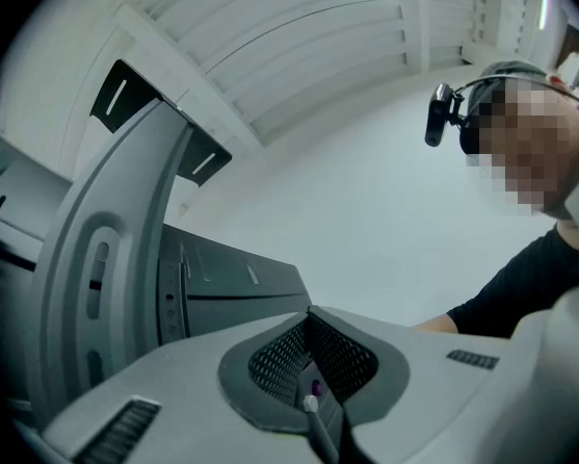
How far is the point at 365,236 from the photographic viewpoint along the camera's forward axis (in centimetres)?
70.7

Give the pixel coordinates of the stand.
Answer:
(87,261)

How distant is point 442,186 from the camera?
57.8 centimetres

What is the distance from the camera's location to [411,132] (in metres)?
0.711

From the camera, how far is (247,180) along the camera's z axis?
1.175 meters

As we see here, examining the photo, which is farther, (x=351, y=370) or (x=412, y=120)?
(x=412, y=120)

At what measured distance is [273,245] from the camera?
0.930m

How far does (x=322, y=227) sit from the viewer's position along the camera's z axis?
81.9 cm

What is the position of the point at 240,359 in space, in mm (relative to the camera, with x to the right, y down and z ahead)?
(-22, 53, 54)

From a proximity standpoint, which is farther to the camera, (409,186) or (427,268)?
(409,186)

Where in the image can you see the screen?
(228,282)

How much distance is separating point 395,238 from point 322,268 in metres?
0.386

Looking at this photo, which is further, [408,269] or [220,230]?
[220,230]

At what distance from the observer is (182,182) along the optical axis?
53.23 inches

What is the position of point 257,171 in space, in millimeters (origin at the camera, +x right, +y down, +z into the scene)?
(-251, -464, 1157)

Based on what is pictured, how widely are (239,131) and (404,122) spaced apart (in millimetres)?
1174

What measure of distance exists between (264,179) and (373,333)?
3.751 ft

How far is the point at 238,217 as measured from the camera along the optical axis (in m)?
1.122

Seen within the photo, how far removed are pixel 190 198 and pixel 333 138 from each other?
1.465 metres
